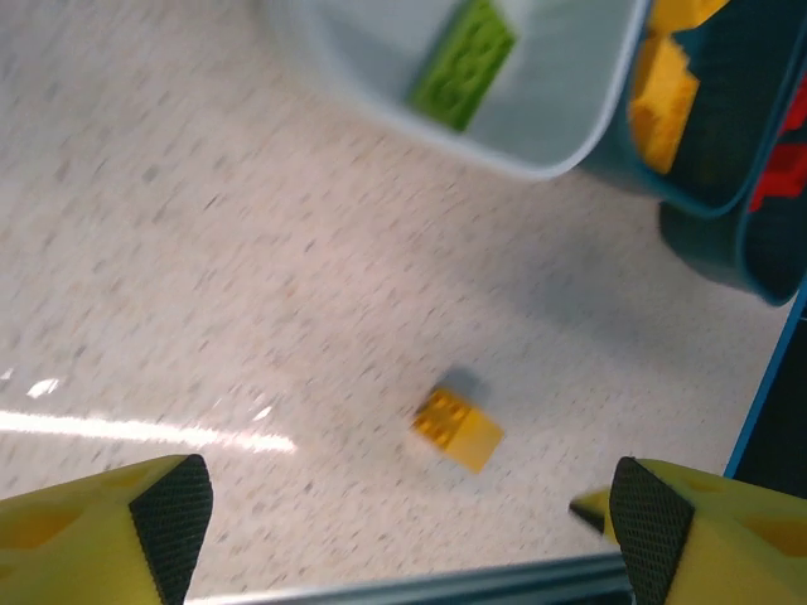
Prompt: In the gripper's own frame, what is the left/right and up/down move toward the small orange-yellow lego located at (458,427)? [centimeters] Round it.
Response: Right by 3 cm / down by 12 cm

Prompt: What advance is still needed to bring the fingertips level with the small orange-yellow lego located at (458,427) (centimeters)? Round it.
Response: 15 cm

